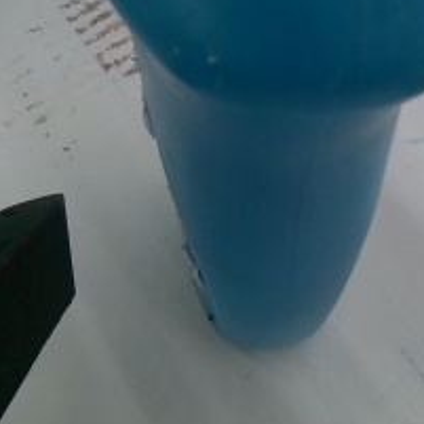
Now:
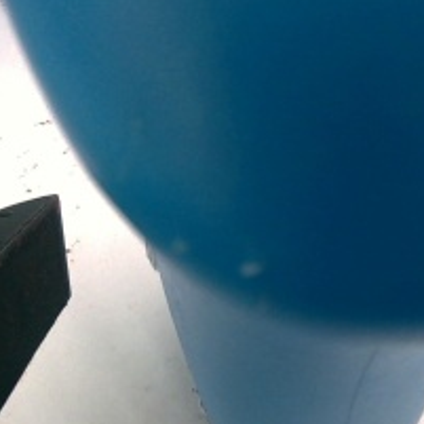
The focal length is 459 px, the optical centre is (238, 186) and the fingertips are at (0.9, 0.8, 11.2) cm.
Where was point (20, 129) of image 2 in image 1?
[11, 36]
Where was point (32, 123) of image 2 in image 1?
[23, 30]
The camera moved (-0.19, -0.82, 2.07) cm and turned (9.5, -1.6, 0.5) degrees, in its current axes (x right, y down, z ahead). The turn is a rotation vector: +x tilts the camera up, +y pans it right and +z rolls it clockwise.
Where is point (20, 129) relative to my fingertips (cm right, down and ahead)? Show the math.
Match in image 1: (11, 36)
Lens distortion: small
Corrected for the turn = (11, 36) rotated by (-9.5, 1.6, -0.5) degrees = (34, 120)
Parallax in x = 34 − 20 = 14 px
Pixels from centre = 34 − 238 = -204 px
Depth = (focal length × move right − pixels from centre × move ahead) ÷ parallax = (459 × (-0.19) − (-204) × 2.07) ÷ 14 = (-87.21 − (-422.28)) ÷ 14 = 335.07 ÷ 14 = 23.9 cm
Right of the camera = (x − centre x) × depth ÷ focal length = (20 − 238) × 23.9 ÷ 459 = -11.4 cm
Down from the camera = (y − centre y) × depth ÷ focal length = (129 − 186) × 23.9 ÷ 459 = -3.0 cm
From the fingertips = (right, down, depth) − fingertips = (-11.4, -3.0, 23.9) − (0.9, 0.8, 11.2) = (-12.3, -3.8, 12.7) cm
Between the fingers? no
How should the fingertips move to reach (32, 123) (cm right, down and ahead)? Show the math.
Match in image 1: (23, 30)
Lens distortion: small, but there's too little parallax to triangulate reliably
Depth ≈ 24.4 cm
Right of the camera = (x − centre x) × depth ÷ focal length = (32 − 238) × 24.4 ÷ 459 = -11.0 cm
Down from the camera = (y − centre y) × depth ÷ focal length = (123 − 186) × 24.4 ÷ 459 = -3.3 cm
From the fingertips = (right, down, depth) − fingertips = (-11.0, -3.3, 24.4) − (0.9, 0.8, 11.2) = (-11.9, -4.1, 13.2) cm
Between the fingers? no
